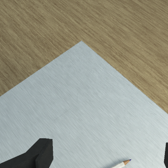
quick q: pixel (52,37) under 0.7 m from the cam? Write 1 for yes and 0 for no. 0
Depth comparison between pixel (110,70) and pixel (151,52): which is farther? Between pixel (151,52) and pixel (110,70), the one that lies farther from the camera is pixel (151,52).
How far does the camera sit from pixel (43,24)? Pixel (43,24) lies at roughly 1.82 m from the camera.
Is pixel (57,46) nearer than 0.7 m to the camera or not? Write 1 for yes and 0 for no. 0
Let me know the depth of pixel (81,118). Relative to the camera, pixel (81,118) sits at a depth of 0.36 m.
Along the viewing direction, how far away is pixel (16,94)? Relative to the camera, pixel (16,94) sits at a depth of 0.41 m.
